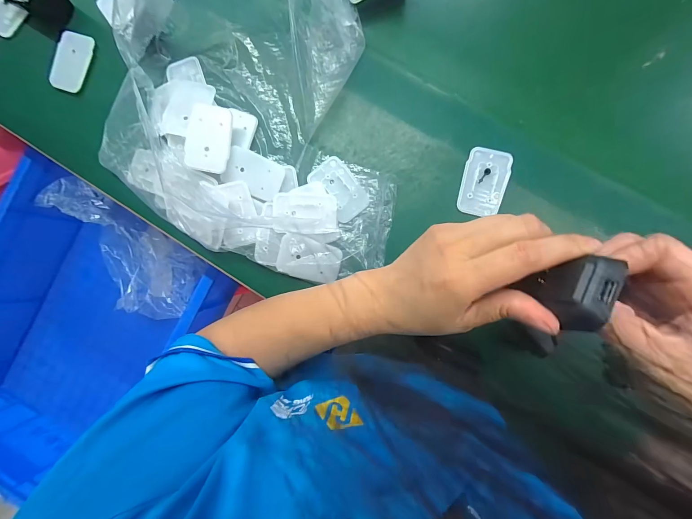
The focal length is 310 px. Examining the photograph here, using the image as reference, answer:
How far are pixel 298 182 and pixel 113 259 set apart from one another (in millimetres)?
459

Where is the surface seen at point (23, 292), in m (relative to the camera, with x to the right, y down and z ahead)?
(-0.645, 0.066, 0.620)

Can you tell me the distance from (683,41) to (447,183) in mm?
496

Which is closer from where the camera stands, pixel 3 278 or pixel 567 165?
pixel 567 165

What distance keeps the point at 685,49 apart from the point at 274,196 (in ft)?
2.176

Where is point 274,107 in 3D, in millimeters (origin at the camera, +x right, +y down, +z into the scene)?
(-81, -173, 351)

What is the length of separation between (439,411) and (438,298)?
0.096 m

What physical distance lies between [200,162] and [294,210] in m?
0.111

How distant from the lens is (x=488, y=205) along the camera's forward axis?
32.6 centimetres

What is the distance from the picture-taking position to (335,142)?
348 mm

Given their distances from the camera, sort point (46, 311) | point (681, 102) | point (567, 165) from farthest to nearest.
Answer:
point (46, 311) → point (681, 102) → point (567, 165)

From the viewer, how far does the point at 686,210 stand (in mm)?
537

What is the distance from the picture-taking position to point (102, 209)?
0.454 m

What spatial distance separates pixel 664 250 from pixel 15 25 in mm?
679

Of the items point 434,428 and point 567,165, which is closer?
point 434,428

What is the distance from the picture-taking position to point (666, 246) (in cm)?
16.8

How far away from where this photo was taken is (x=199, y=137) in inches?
12.85

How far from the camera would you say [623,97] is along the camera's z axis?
563 millimetres

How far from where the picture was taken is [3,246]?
0.544 meters

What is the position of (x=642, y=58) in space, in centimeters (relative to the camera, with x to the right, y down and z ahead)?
(50.0, -33.9, 51.9)

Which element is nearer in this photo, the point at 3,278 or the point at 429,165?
the point at 429,165

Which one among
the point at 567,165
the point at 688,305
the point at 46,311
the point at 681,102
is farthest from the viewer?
the point at 46,311

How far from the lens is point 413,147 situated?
0.337 meters
